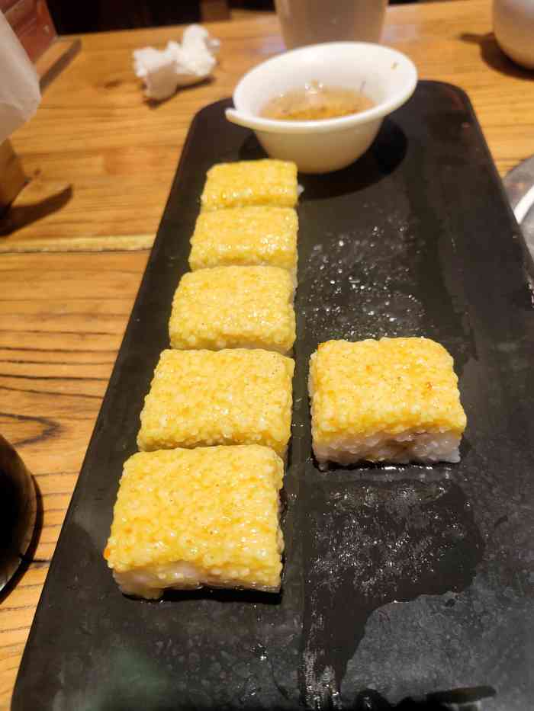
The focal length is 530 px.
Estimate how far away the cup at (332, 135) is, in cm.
25.9
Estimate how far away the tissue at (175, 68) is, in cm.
35.5
